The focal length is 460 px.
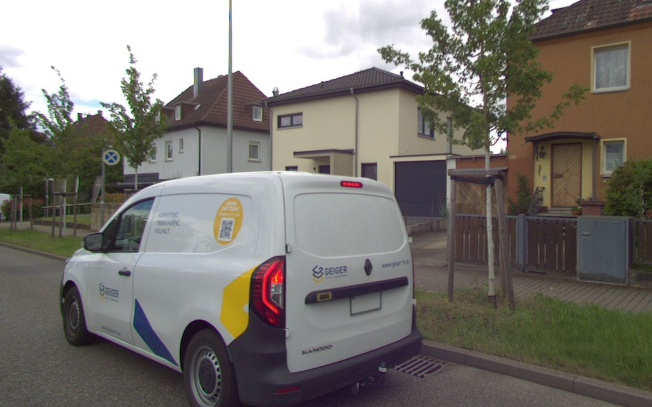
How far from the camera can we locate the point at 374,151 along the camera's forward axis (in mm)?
22067

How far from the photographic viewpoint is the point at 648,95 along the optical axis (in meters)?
13.6

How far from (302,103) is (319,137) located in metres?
2.15

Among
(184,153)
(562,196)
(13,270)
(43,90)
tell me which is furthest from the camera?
(184,153)

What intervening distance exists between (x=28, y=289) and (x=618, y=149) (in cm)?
1628

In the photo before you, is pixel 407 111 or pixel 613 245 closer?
pixel 613 245

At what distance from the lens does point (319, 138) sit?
2431 cm

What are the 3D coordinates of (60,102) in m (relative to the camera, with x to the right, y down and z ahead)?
(-9.77, -3.67, 17.76)

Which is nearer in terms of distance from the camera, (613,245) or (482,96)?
(482,96)

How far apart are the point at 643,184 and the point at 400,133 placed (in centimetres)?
1293

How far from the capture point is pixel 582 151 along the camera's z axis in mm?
14990

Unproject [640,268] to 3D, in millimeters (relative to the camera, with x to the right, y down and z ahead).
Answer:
(5142, 1029, 7224)

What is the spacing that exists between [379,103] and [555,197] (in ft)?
30.9

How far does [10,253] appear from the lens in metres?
15.9

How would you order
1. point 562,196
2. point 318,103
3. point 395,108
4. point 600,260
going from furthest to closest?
point 318,103, point 395,108, point 562,196, point 600,260

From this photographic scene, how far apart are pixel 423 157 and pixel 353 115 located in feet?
16.3

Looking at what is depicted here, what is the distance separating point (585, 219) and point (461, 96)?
3.61 metres

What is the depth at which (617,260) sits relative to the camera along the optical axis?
23.5 feet

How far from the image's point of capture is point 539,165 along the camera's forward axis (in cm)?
1581

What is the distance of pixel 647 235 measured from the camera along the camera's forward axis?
707 centimetres

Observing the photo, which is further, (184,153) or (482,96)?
(184,153)

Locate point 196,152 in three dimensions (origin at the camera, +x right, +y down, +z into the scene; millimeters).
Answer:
(-8849, -3450, 32450)

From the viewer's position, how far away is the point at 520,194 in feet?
50.0
